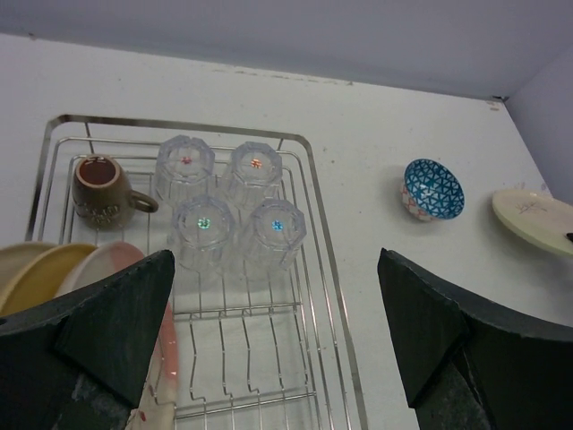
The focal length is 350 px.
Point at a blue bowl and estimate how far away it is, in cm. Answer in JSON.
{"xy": [432, 193], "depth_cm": 63.1}
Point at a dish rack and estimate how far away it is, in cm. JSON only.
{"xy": [267, 357], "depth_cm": 43.9}
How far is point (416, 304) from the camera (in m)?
0.10
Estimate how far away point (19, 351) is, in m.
0.06
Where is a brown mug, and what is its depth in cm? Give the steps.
Location: (106, 202)
Endpoints: (76, 167), (128, 220)
Size in the image = sqrt((128 - 76)**2 + (220 - 167)**2) = 74 px
Actual size ~ 8.6 cm
Depth = focal length * actual size / size in the image = 350 * 8.6 / 74 = 40.7 cm
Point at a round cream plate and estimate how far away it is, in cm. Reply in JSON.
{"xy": [540, 219], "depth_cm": 66.4}
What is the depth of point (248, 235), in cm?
39.4
